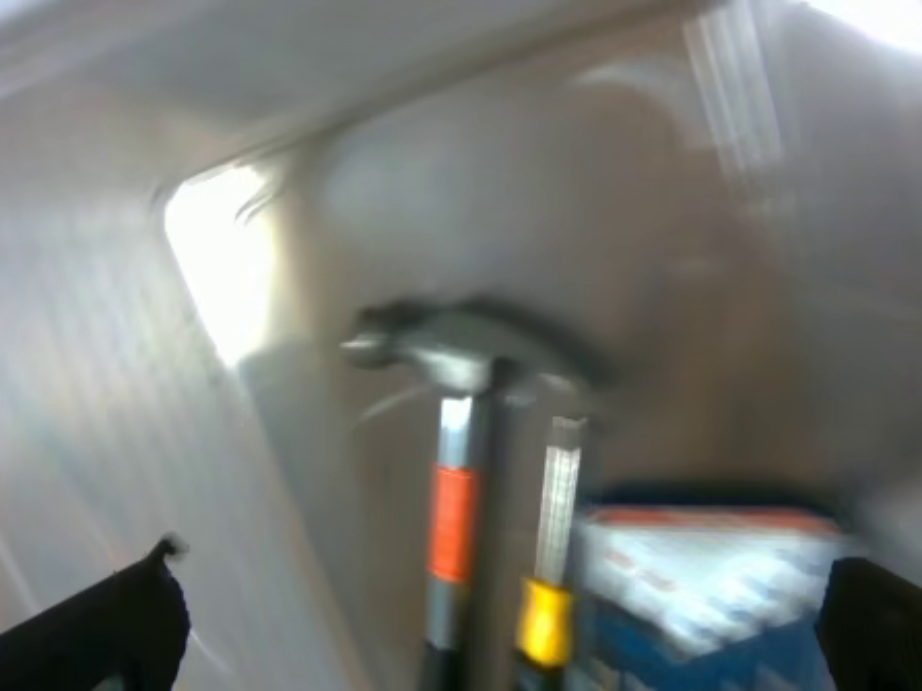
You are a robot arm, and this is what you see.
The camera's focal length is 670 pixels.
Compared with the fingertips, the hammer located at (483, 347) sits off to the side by 0.5 cm to the left.
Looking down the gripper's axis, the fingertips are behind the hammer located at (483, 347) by 10.8 cm.
